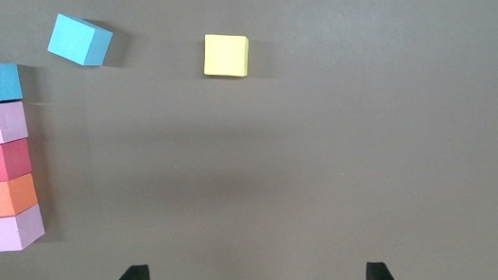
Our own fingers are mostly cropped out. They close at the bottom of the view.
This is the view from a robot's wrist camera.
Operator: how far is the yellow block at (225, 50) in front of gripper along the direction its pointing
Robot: Close to 41.4cm.
